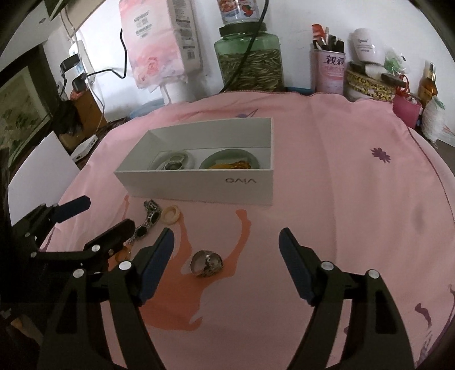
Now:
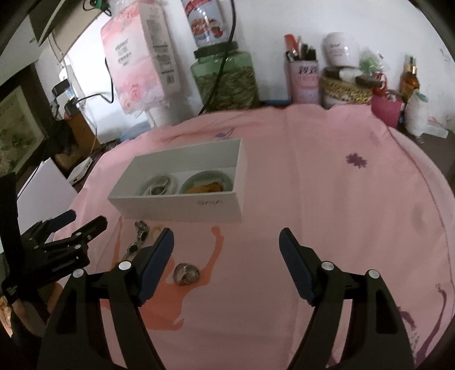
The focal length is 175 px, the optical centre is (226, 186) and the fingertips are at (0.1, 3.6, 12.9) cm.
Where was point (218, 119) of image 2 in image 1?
[241, 99]
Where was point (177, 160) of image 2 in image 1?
[196, 136]
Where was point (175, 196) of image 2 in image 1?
[196, 171]
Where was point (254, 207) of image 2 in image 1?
[283, 191]
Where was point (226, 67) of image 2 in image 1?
[254, 46]
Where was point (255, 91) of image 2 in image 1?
[280, 75]
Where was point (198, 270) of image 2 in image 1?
[221, 259]
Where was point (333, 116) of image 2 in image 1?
[358, 109]
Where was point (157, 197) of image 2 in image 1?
[174, 171]
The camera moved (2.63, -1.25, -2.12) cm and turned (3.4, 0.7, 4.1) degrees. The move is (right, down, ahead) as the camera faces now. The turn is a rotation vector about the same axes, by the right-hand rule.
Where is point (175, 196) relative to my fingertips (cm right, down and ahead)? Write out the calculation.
Match in image 1: (196, 171)
Lens distortion: too large to triangulate
Depth ≈ 17.2 cm
Right of the camera = (x - centre x) × depth / focal length = (175 - 226) × 17.2 / 175 = -5.0 cm
Down from the camera = (y - centre y) × depth / focal length = (196 - 186) × 17.2 / 175 = 1.0 cm
From the fingertips = (right, down, depth) - fingertips = (-5.0, 1.0, 17.2) - (0.1, 3.6, 12.9) = (-5.1, -2.6, 4.3) cm
Between the fingers? no
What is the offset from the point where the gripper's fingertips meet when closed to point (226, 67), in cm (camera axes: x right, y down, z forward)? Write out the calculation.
Match in image 1: (254, 46)
Lens distortion: too large to triangulate
Depth ≈ 24.6 cm
Right of the camera ≈ 0.1 cm
Down from the camera ≈ -20.1 cm
From the fingertips = (right, down, depth) - fingertips = (0.1, -20.1, 24.6) - (0.1, 3.6, 12.9) = (0.0, -23.7, 11.7) cm
Between the fingers? no
